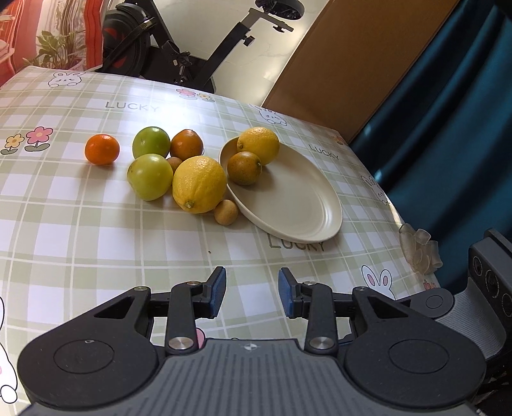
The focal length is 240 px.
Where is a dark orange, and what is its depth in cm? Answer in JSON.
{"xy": [245, 167], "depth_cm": 28.2}
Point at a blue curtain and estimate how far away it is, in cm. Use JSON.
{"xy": [448, 127], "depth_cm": 43.4}
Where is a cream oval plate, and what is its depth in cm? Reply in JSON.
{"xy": [304, 205], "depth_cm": 34.4}
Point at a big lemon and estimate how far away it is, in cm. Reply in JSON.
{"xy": [199, 183], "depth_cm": 21.5}
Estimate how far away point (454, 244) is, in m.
0.435
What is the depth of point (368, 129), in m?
0.668
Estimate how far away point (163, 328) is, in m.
0.166
